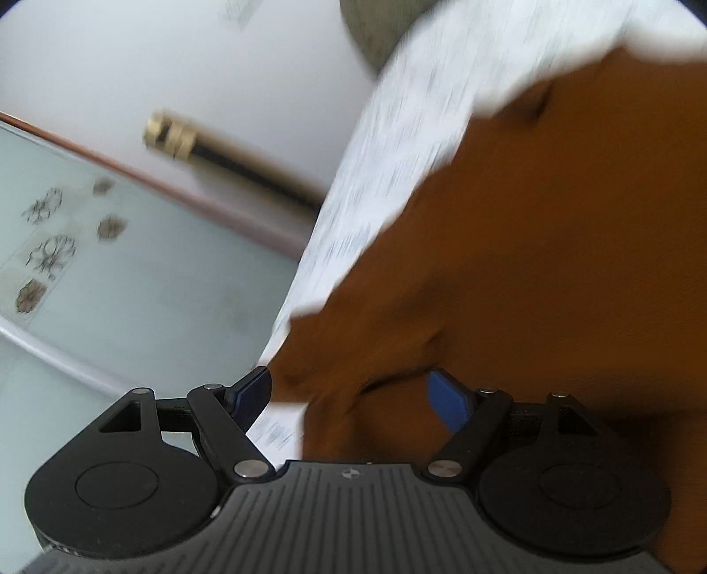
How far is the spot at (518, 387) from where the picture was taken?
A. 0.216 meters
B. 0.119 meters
B.

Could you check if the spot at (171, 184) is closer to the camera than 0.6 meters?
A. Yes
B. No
B.

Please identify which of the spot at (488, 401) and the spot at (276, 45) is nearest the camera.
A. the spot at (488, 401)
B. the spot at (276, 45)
A.

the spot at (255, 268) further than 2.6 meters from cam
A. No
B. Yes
A.

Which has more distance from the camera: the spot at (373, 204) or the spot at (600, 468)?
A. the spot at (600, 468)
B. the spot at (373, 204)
B.

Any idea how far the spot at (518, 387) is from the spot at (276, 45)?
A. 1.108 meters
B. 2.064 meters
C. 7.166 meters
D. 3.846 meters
A.

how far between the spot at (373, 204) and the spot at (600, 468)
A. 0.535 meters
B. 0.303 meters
B.

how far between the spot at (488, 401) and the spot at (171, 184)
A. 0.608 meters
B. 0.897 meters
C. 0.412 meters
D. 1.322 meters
D.

